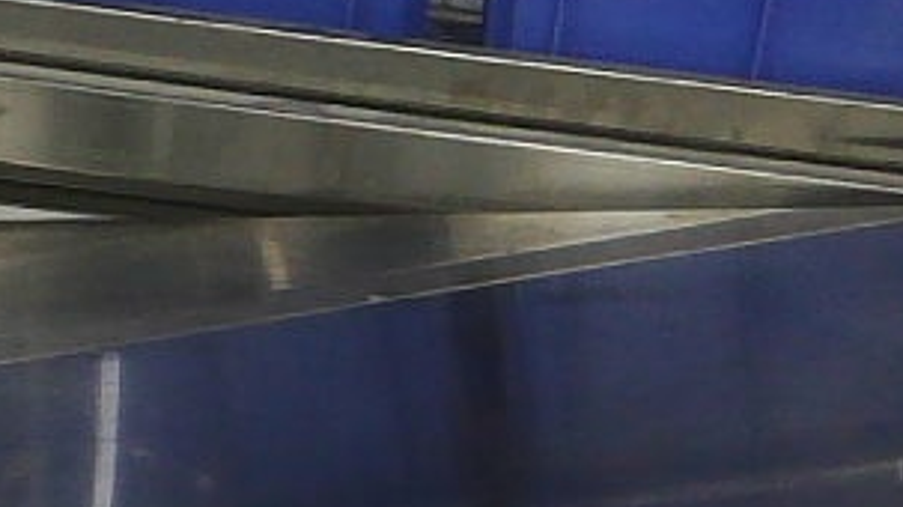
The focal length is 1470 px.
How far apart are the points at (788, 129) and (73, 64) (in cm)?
34.1
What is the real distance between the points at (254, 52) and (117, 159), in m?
0.083
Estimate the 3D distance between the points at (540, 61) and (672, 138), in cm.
7.5
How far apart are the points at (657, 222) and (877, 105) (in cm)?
14.1
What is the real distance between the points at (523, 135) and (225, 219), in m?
0.166
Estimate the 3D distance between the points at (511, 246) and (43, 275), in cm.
21.8
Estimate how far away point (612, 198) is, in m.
0.675
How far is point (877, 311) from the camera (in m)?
0.766
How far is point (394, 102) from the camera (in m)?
0.705
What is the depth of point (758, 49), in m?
0.722
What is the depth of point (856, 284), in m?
0.768
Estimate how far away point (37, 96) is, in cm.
66.0
